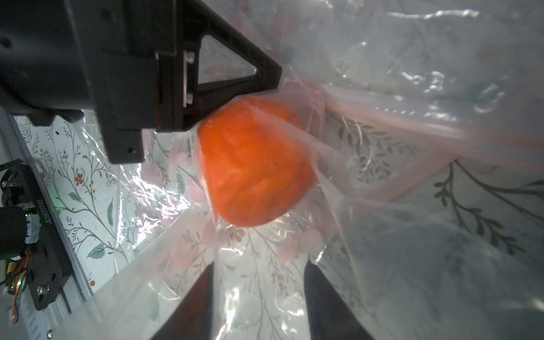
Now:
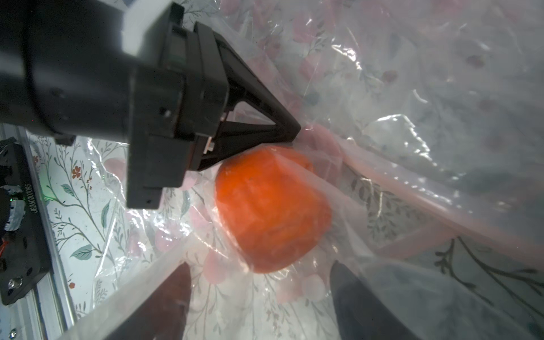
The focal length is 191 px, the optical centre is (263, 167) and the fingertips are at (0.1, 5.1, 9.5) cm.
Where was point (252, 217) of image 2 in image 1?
[230, 168]
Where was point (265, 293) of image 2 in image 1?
[267, 257]
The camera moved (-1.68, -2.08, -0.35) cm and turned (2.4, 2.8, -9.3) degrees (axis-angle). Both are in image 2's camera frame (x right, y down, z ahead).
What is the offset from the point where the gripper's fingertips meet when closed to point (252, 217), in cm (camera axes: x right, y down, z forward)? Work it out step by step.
Same point in image 1: (230, 168)
Lens distortion: small, but non-square pixels can throw off triangulation
Depth ≈ 10.7 cm
Right of the camera ≈ -0.6 cm
Down from the camera ≈ 2.6 cm
Offset = (right, down, depth) − fingertips = (-0.6, 2.6, 10.7) − (0.1, 5.1, 9.5) = (-0.7, -2.5, 1.2) cm
Would the fingertips close on that exact spot? no
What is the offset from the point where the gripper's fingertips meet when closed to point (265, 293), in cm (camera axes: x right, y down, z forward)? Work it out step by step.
Same point in image 1: (267, 257)
Lens distortion: small, but non-square pixels can throw off triangulation
Depth ≈ 14.8 cm
Right of the camera ≈ 0.1 cm
Down from the camera ≈ 9.2 cm
Offset = (right, down, depth) − fingertips = (0.1, 9.2, 14.8) − (0.1, 5.1, 9.5) = (0.0, 4.1, 5.3) cm
Would the fingertips close on that exact spot? no
